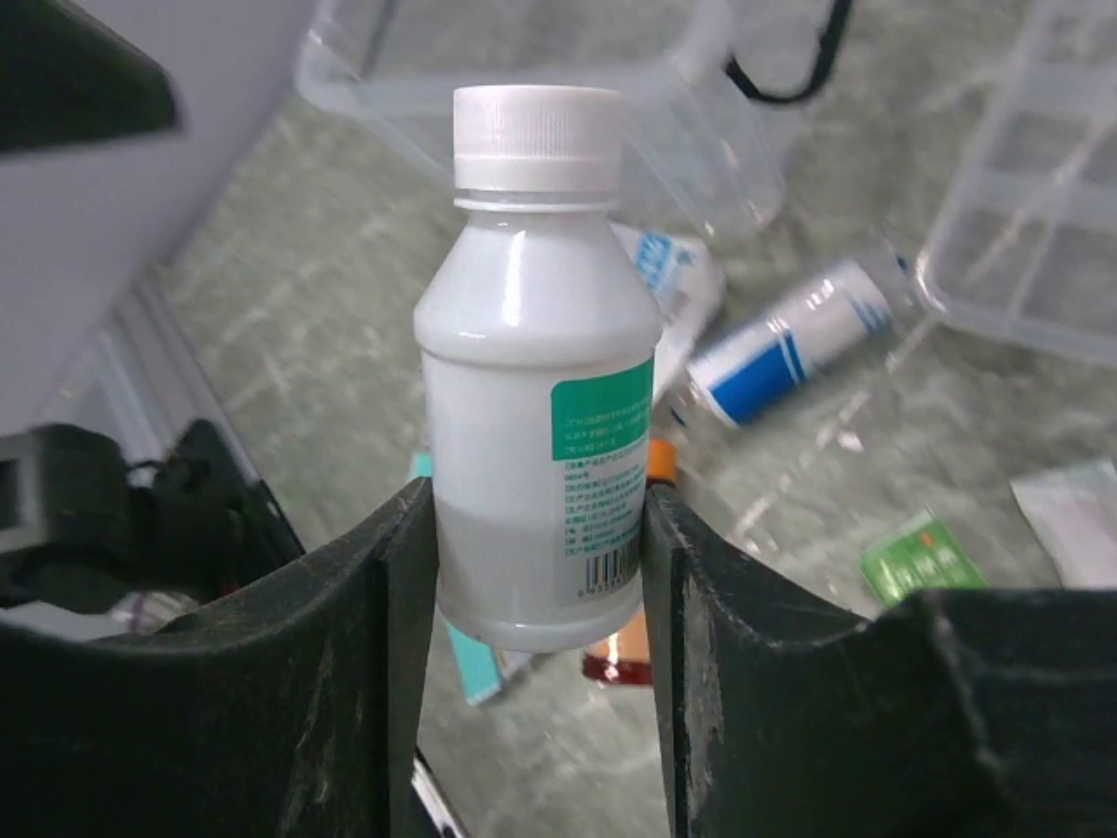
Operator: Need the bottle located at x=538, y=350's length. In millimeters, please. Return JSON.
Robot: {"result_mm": 100}
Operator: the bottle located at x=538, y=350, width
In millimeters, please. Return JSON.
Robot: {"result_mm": 41}
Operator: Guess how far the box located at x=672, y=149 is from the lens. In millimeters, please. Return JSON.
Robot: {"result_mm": 268}
